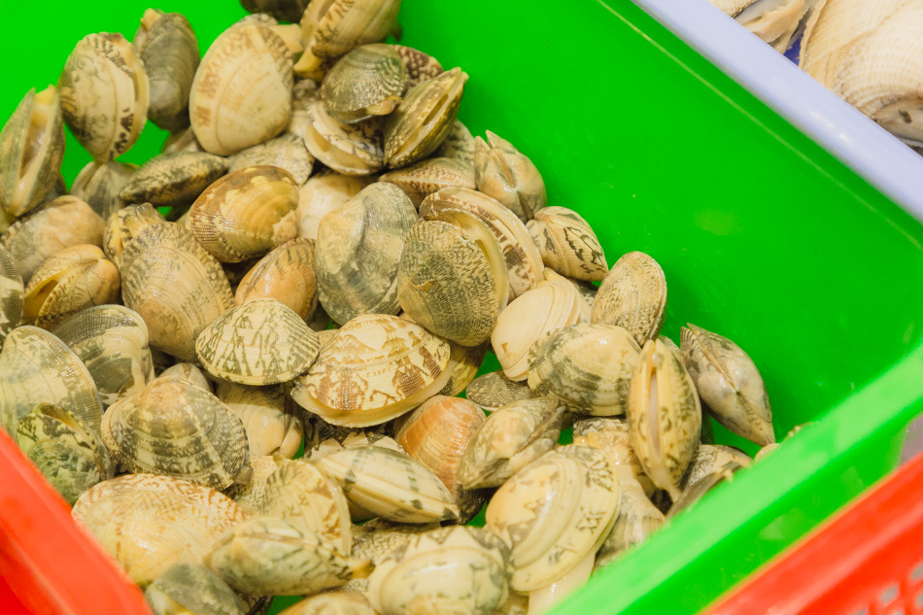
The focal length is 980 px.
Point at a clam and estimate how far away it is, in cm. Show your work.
Location: (155, 521)
Opposite edges: (74, 517), (239, 523)
Apparent size = sqrt((239 - 74)^2 + (523 - 517)^2) = 165 px
Actual size: about 4.0 cm
Depth = focal length * actual size / apparent size = 980 * 4.0 / 165 = 23.8 cm
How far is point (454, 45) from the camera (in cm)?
32.1
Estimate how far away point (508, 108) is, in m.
0.313
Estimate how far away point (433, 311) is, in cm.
26.8
